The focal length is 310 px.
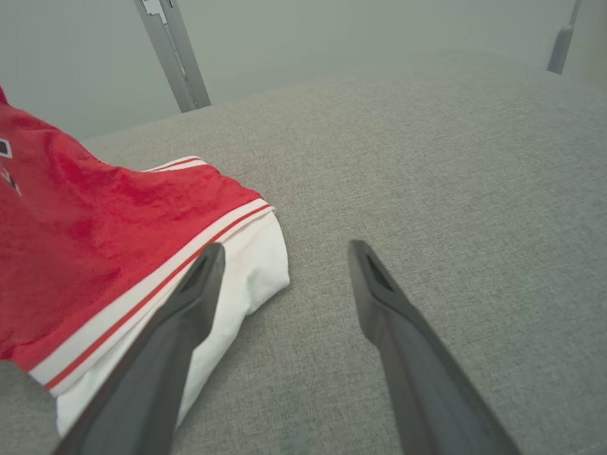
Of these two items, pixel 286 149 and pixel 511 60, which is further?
pixel 511 60

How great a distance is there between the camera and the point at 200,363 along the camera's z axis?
0.148 m

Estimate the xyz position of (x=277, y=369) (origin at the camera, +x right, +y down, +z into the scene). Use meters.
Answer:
(-0.013, 0.072, 0.158)

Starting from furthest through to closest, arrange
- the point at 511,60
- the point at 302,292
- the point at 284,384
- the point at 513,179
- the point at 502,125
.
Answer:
the point at 511,60 > the point at 502,125 > the point at 513,179 > the point at 302,292 > the point at 284,384

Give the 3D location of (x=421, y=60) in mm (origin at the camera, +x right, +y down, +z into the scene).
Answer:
(154, -220, 422)

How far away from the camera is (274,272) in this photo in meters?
0.182

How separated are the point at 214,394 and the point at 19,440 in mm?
107

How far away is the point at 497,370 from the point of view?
0.503 ft

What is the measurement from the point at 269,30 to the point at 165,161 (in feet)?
1.684

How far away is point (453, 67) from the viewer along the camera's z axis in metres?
0.387

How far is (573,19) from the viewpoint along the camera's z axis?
0.795 m

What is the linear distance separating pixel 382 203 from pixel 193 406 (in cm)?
16.9

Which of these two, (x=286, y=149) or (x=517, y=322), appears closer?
(x=517, y=322)

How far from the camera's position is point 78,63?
1.965 ft

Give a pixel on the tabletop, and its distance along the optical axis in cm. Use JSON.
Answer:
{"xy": [471, 157], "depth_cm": 24.9}

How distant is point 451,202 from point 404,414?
7.08 inches

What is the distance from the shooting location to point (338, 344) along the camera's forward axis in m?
0.164

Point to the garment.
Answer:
(60, 239)

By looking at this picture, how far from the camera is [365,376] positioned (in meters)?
0.154
